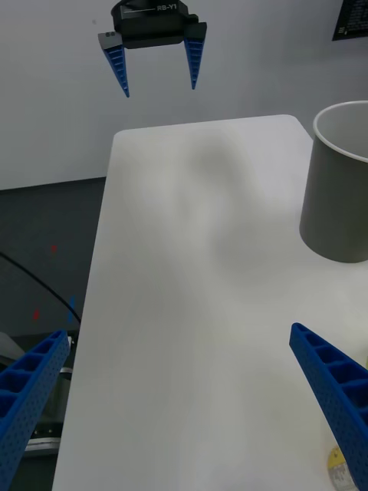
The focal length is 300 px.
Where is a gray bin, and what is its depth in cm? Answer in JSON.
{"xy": [337, 184], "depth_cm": 46.4}
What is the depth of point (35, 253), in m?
1.763
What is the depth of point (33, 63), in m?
1.539
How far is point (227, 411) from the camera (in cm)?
41.3
